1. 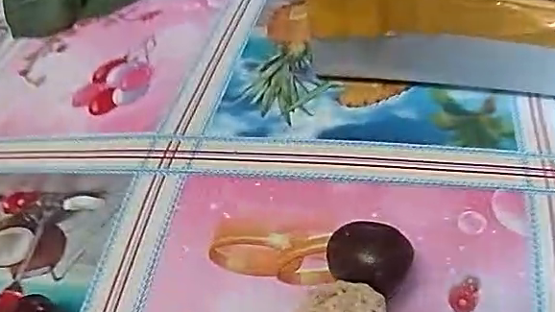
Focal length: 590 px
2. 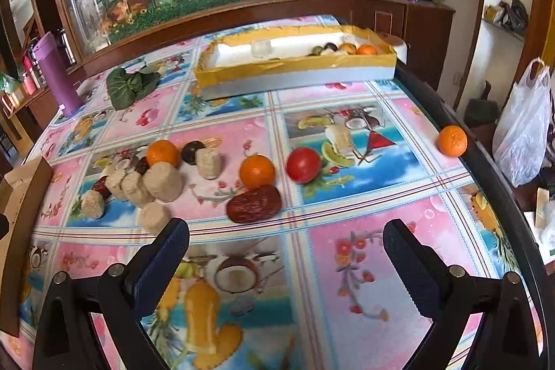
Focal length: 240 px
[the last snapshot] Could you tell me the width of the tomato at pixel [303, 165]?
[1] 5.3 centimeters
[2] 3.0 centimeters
2
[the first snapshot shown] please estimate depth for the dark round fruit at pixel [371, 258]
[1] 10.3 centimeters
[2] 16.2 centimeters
2
